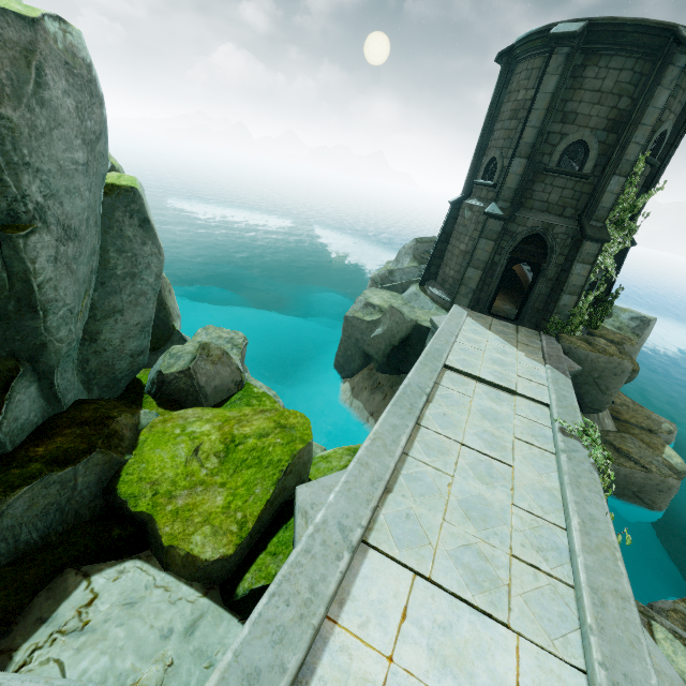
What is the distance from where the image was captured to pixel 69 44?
4133 millimetres

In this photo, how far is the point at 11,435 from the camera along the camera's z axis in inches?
180

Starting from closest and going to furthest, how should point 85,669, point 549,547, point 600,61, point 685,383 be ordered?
point 85,669, point 549,547, point 600,61, point 685,383

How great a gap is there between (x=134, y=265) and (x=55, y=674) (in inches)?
227

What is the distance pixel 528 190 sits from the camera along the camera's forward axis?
512 inches

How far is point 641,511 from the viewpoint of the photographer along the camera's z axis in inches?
534

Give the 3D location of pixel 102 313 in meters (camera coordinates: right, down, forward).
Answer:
(-4.42, -0.54, 6.30)

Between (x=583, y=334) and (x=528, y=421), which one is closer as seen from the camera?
(x=528, y=421)

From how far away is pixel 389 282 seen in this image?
66.8 feet

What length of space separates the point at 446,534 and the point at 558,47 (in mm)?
14957

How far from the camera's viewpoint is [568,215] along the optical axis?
41.9 ft

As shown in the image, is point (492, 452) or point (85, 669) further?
point (492, 452)

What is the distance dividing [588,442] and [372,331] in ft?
31.6

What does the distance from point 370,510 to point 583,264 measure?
1280 cm

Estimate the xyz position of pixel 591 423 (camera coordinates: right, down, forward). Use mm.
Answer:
(5991, 1954, 8281)

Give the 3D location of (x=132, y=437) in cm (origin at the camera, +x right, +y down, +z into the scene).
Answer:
(-352, 159, 573)

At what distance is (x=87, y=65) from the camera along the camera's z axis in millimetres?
4445

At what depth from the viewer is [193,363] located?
294 inches

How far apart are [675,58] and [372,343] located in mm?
13199

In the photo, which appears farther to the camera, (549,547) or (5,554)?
(549,547)

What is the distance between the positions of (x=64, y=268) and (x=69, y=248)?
0.96 feet

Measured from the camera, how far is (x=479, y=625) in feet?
13.6

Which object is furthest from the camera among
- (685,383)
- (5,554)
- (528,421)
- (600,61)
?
(685,383)
